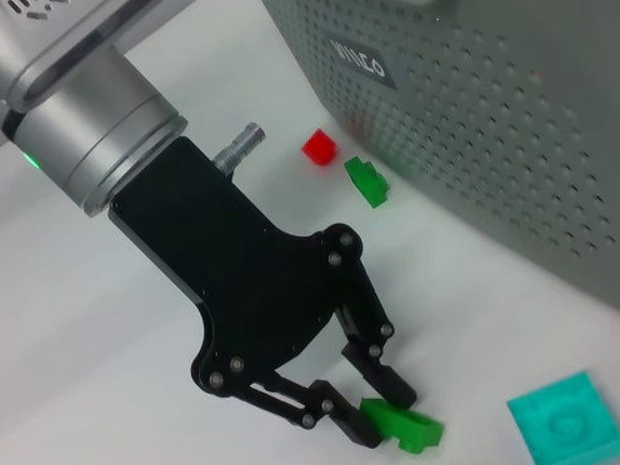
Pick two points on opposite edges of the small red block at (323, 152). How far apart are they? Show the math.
Real size ≈ 2.0 cm
Edges: (309, 138), (332, 161)
Apparent size = √((332 − 309)² + (161 − 138)²) = 33 px
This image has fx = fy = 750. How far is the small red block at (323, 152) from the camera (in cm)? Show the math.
Depth = focal length × real size ÷ apparent size = 750 × 2.0 ÷ 33 = 45.5 cm
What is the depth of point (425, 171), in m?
0.365
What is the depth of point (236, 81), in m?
0.610
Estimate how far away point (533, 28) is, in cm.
21.1
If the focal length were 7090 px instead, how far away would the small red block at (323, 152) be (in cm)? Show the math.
Depth = focal length × real size ÷ apparent size = 7090 × 2.0 ÷ 33 = 429.7 cm
